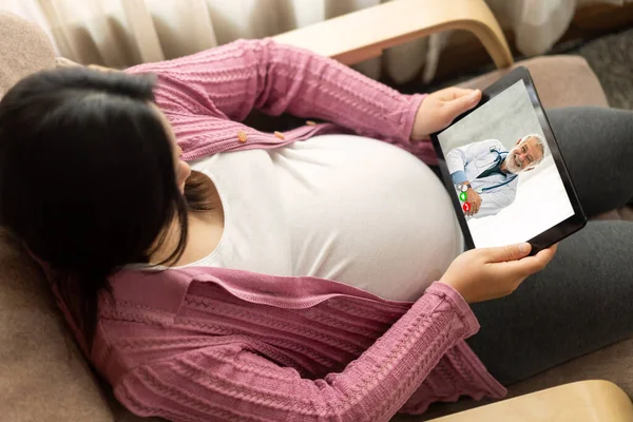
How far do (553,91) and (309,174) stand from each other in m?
0.53

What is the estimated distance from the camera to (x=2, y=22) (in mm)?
784

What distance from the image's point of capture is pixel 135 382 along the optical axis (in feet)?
2.21

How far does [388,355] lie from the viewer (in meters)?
0.75

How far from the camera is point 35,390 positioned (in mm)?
623

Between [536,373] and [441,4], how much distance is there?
0.62 m

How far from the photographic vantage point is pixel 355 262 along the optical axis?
823 mm

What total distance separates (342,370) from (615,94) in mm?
1062

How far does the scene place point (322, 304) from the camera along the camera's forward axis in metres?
0.77

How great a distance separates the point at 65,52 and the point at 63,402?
2.33 ft

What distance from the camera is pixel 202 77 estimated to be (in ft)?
2.95

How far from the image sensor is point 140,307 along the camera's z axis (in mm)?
673

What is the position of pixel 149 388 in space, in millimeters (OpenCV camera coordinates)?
(-187, 199, 673)

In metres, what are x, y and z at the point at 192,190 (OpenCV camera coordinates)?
(-0.16, -0.03, 0.80)

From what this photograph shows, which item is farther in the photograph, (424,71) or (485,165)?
(424,71)

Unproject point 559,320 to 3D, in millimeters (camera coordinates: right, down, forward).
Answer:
(344, 155, 851)

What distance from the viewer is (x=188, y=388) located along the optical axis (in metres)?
0.67

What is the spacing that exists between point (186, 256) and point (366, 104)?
1.35ft

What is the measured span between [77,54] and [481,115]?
749 millimetres

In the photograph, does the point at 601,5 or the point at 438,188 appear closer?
the point at 438,188

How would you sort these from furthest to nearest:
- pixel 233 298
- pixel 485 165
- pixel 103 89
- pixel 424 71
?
pixel 424 71
pixel 485 165
pixel 233 298
pixel 103 89

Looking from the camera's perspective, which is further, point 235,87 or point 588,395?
point 235,87

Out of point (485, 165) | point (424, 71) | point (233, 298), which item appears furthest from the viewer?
point (424, 71)
